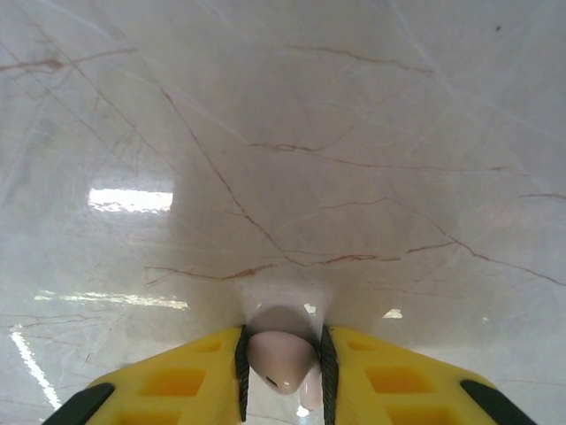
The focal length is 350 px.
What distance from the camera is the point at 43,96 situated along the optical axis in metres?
0.060

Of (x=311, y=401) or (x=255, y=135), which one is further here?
(x=311, y=401)

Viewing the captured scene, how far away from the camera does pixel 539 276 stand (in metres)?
0.078

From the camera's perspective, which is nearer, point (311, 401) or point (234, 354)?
point (234, 354)

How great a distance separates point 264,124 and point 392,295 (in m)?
0.050

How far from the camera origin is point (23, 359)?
10.0 cm

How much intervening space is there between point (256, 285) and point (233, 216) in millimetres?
20

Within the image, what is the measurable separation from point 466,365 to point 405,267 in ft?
0.138

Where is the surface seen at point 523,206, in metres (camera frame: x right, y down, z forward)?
(0.049, -0.001, 0.069)

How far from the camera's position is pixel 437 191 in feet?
0.222

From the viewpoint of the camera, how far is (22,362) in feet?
0.332

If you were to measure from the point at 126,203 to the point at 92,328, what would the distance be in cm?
4.3

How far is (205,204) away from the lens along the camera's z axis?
0.232ft

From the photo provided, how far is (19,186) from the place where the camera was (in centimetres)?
7.0

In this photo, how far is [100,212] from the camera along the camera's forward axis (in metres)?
0.072

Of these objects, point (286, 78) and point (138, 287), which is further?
point (138, 287)

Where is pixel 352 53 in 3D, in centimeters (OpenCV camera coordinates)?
(1.2, -2.5, 5.5)

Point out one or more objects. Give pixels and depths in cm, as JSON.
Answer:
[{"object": "rounded earbud", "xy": [276, 353], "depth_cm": 8.5}]
